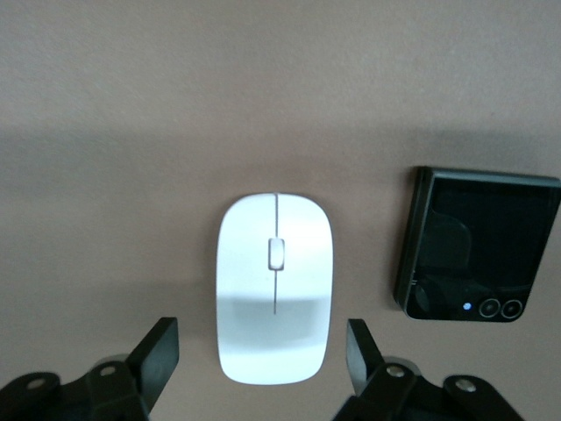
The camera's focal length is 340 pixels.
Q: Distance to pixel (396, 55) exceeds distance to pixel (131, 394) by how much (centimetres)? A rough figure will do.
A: Along the viewing axis, pixel (396, 55) lies beyond pixel (131, 394) by 7 centimeters.
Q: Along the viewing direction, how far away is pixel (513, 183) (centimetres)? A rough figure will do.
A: The camera sees pixel (513, 183) at a depth of 17 centimeters.
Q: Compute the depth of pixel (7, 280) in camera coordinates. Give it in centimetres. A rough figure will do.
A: The picture puts pixel (7, 280) at a depth of 18 centimeters.
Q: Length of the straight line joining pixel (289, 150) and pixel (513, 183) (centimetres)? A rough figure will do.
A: Pixel (513, 183) lies at a distance from pixel (289, 150) of about 11 centimeters.
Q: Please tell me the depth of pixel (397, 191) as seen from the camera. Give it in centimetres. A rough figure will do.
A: Seen from the camera, pixel (397, 191) lies at a depth of 18 centimeters.
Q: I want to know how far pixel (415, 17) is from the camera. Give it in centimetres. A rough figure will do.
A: Relative to the camera, pixel (415, 17) sits at a depth of 16 centimeters.
